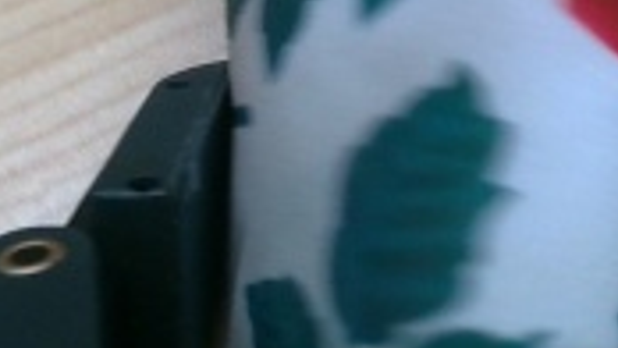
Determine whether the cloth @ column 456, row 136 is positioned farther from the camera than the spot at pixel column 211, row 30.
No.
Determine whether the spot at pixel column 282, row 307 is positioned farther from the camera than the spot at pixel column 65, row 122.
No.
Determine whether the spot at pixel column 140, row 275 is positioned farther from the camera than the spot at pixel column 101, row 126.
No.
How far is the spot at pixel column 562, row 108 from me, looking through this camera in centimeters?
Looks like 6.1 cm.
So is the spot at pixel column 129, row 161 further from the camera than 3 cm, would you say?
Yes.
